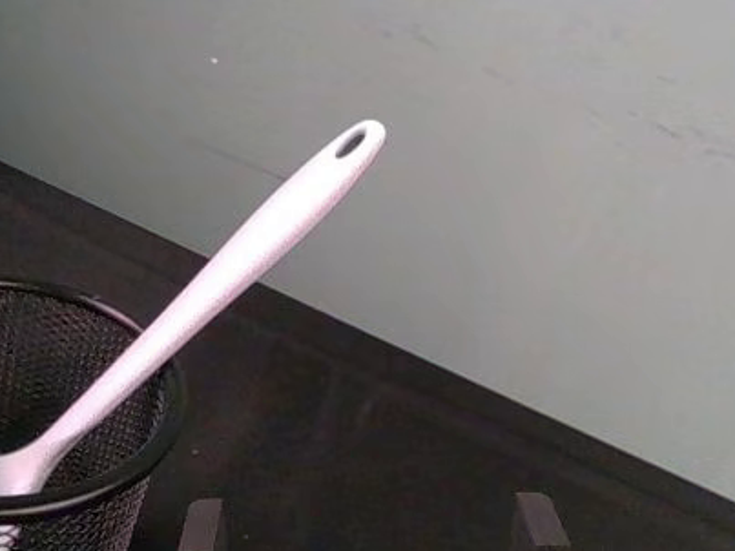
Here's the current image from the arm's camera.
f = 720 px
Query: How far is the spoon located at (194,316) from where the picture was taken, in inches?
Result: about 7.5 in
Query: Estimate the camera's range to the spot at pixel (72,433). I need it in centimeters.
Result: about 19.7 cm
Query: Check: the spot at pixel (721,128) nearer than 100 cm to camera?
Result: yep
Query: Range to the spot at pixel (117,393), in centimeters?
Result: about 19.5 cm
